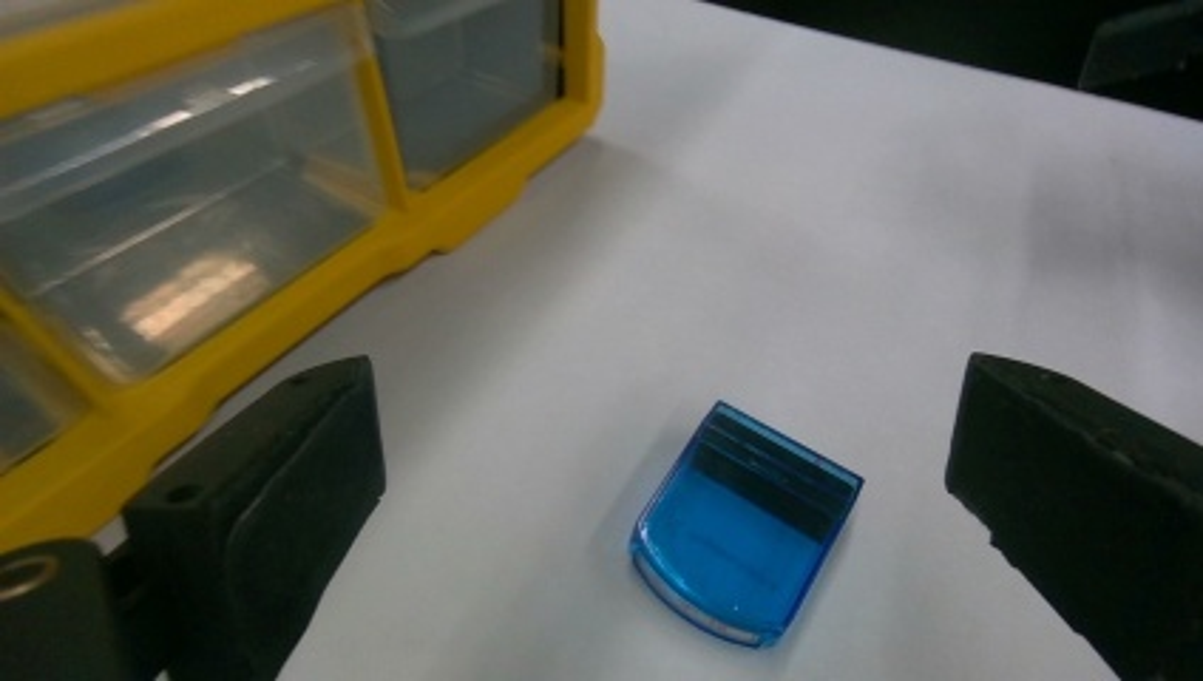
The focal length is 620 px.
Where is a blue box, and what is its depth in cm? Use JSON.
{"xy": [747, 520], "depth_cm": 17.8}
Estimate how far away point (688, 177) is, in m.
0.320
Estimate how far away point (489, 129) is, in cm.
27.9
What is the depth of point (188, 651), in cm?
6.1
